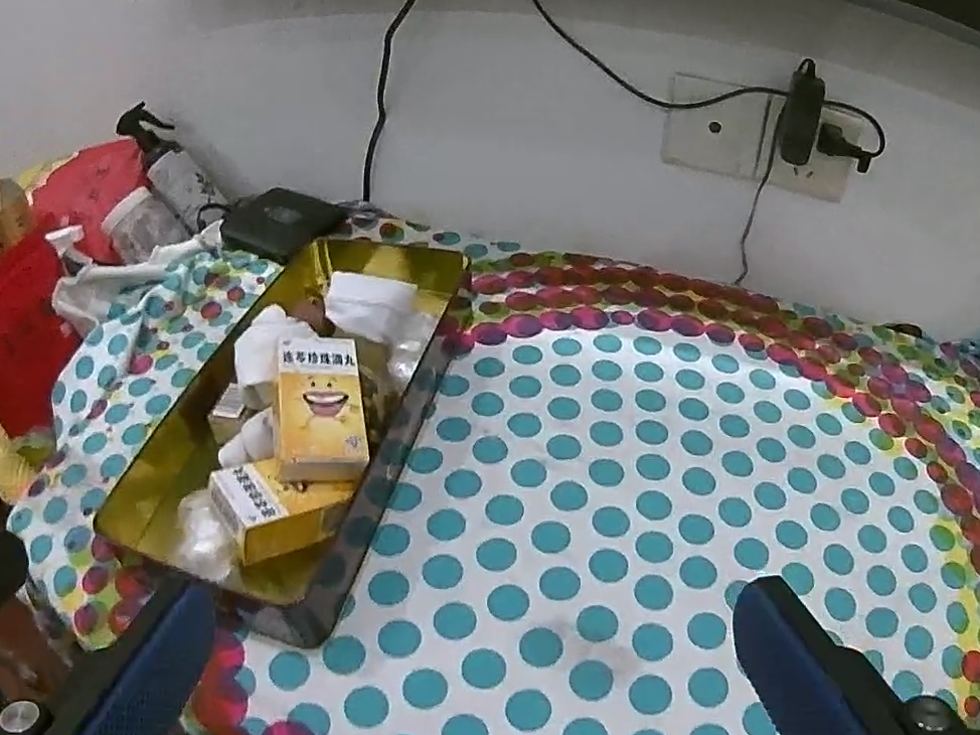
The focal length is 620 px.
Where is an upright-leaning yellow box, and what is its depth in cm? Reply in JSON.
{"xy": [322, 439], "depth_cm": 34.2}
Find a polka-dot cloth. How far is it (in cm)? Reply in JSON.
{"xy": [528, 707], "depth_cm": 30.4}
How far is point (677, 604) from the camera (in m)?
0.344
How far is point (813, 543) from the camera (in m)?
0.365
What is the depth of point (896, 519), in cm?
37.1
